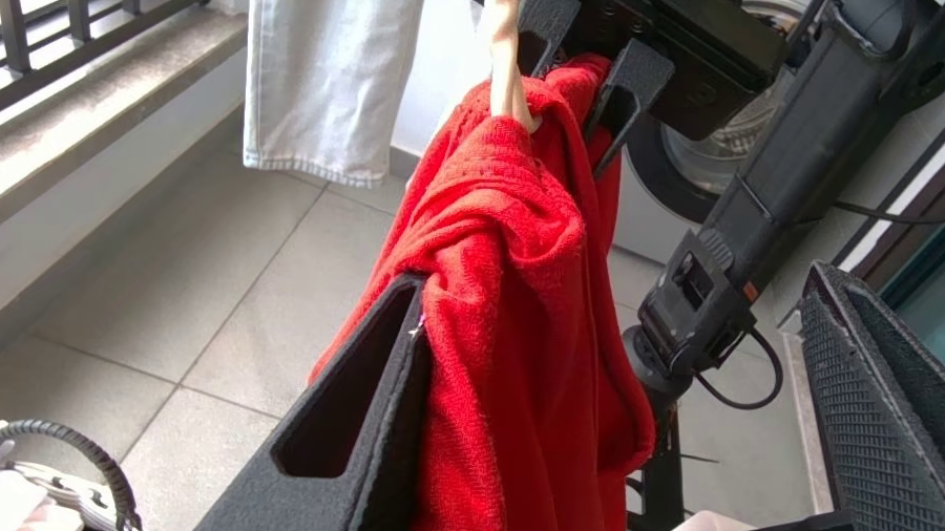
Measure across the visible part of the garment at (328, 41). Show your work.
True size ≈ 19.4 cm
Edge pixels: (248, 27), (413, 56)
Size in pixels = sqrt((413 - 248)^2 + (56 - 27)^2) = 168 px
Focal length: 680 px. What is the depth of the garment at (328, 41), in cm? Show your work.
Distance = focal length * true size / size in pixels = 680 * 19.4 / 168 = 78.5 cm
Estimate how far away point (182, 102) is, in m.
1.260
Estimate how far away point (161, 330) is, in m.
1.126
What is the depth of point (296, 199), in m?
1.483
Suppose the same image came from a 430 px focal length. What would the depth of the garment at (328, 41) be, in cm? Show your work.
Distance = focal length * true size / size in pixels = 430 * 19.4 / 168 = 49.7 cm
